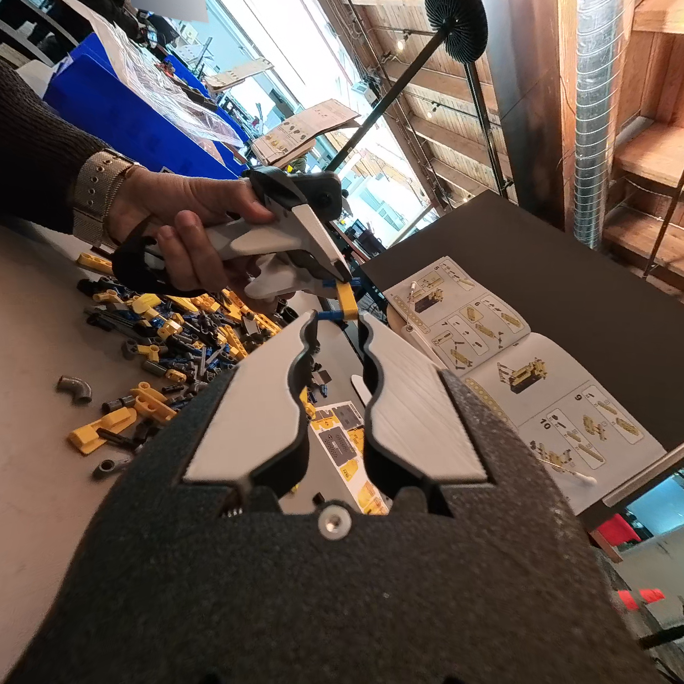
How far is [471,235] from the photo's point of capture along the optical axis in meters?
0.493

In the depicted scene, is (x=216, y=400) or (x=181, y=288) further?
(x=181, y=288)

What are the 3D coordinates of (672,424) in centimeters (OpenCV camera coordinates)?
(37.0, 9.3, 32.1)

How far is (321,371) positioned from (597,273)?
42.4 centimetres

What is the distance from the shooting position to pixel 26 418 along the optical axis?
5.95 inches

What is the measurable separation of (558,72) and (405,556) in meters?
3.734

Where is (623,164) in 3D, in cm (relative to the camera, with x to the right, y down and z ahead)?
(275.2, -173.7, 280.1)

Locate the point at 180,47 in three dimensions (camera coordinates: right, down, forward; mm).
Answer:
(-1824, -3318, 3234)

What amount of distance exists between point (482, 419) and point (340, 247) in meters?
2.897

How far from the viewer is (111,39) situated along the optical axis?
352 millimetres

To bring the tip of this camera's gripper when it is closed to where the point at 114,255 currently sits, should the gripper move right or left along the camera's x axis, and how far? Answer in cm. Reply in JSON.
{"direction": "left", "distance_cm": 16.7}

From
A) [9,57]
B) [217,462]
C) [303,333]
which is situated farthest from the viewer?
[9,57]

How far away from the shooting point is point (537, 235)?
46.2 centimetres

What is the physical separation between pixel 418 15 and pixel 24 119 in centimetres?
570.5

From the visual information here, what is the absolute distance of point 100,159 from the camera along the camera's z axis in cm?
22.6

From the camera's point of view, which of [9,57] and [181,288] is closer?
[181,288]

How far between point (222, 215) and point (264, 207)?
0.042m

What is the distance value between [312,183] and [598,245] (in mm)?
4634

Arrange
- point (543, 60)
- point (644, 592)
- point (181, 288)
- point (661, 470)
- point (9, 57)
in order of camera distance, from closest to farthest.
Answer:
point (181, 288), point (661, 470), point (9, 57), point (644, 592), point (543, 60)

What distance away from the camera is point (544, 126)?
8.939ft

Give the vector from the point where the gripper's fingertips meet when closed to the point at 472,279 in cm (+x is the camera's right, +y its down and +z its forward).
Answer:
(20.6, -8.5, 30.0)

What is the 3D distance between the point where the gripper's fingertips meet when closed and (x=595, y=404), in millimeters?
365

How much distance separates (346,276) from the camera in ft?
0.559

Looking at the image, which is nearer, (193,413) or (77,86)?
(193,413)

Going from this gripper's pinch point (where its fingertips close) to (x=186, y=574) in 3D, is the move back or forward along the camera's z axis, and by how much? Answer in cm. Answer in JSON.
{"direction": "back", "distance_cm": 10.7}

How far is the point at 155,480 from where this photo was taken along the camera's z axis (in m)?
0.063

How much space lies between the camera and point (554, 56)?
2302 millimetres
